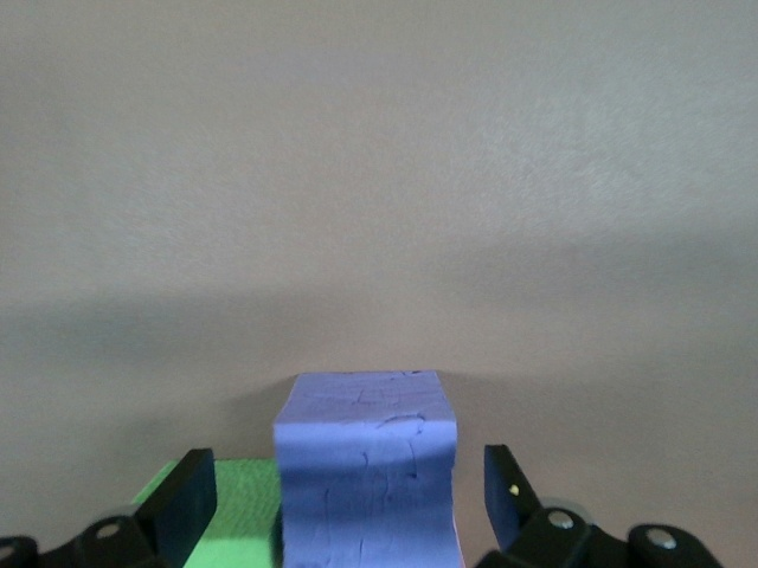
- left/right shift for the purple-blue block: Right: 0.005 m.
